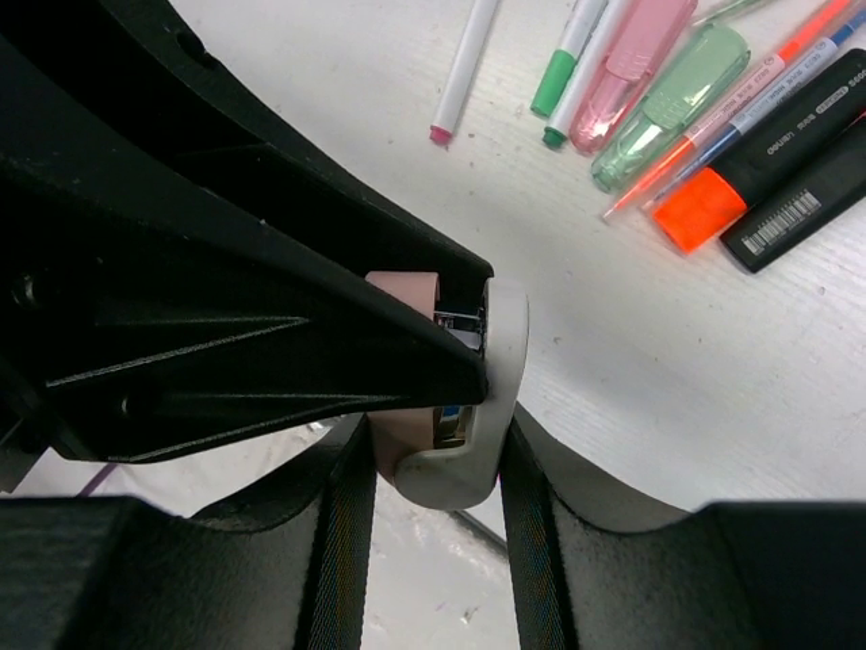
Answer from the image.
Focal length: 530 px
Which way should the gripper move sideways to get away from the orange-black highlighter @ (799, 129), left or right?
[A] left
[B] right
A
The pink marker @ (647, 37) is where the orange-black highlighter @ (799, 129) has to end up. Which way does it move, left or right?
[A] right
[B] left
B
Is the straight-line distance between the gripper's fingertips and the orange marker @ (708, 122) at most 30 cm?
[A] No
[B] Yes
B
